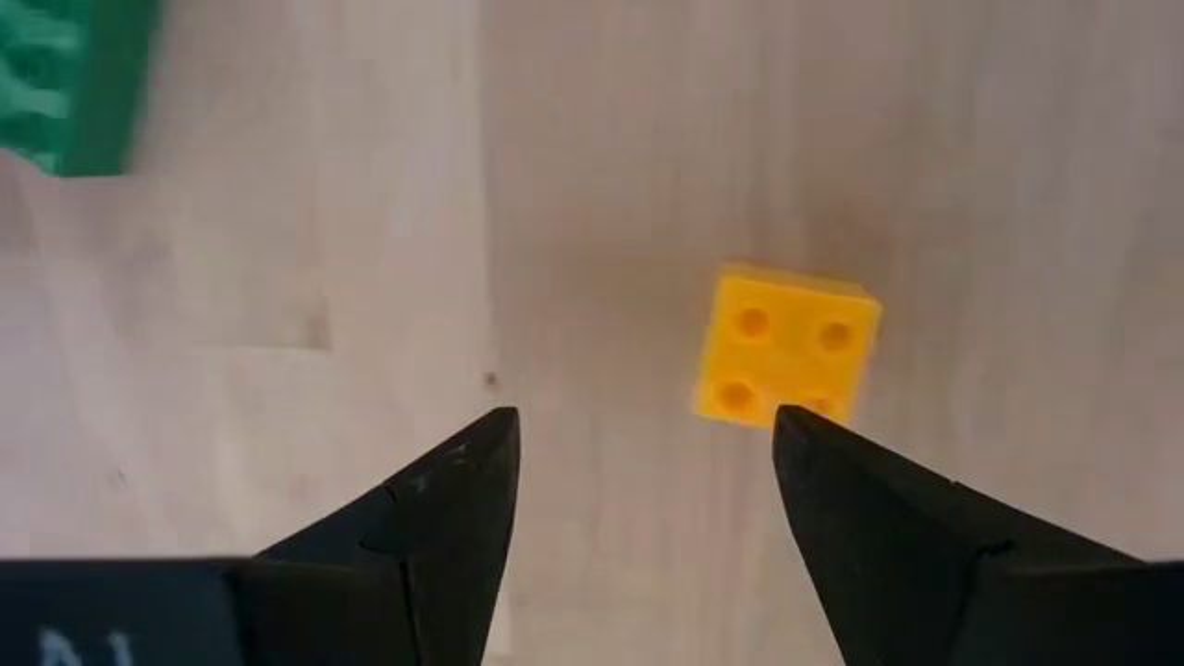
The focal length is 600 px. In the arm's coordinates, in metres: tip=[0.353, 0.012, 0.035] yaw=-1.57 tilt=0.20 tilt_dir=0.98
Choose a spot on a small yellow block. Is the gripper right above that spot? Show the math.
Small yellow block: pixel (785, 346)
Spot straight below the gripper: (666, 378)
Offset right in the picture ≈ 0.025 m
Offset up in the picture ≈ 0.015 m
Picture right, in the arm's axes = (cos(yaw), sin(yaw)) = (cos(-1.57), sin(-1.57)) = (0.001, -1.000)
Picture up, in the arm's axes = (-sin(yaw), cos(yaw)) = (1.000, 0.001)
Move = offset right × picture right + offset up × picture up = 0.025 × (0.001, -1.000) + 0.015 × (1.000, 0.001) = (0.015, -0.025) m
Target = tip + move = (0.353, 0.012) + (0.015, -0.025) = (0.368, -0.013) m
Distance to move = √(0.015² + (-0.025)²) = 0.029 m
Lined up (within 0.02 m)? 0.029 ≥ 0.02, so no
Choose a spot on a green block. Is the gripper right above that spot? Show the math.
Green block: pixel (71, 80)
Spot straight below the gripper: (666, 378)
Offset right in the picture ≈ -0.135 m
Offset up in the picture ≈ 0.071 m
Picture right, in the arm's axes = (cos(yaw), sin(yaw)) = (cos(-1.57), sin(-1.57)) = (0.001, -1.000)
Picture up, in the arm's axes = (-sin(yaw), cos(yaw)) = (1.000, 0.001)
Move = offset right × picture right + offset up × picture up = -0.135 × (0.001, -1.000) + 0.071 × (1.000, 0.001) = (0.071, 0.135) m
Target = tip + move = (0.353, 0.012) + (0.071, 0.135) = (0.424, 0.147) m
Distance to move = √(0.071² + 0.135²) = 0.153 m
Lined up (within 0.02 m)? 0.153 ≥ 0.02, so no
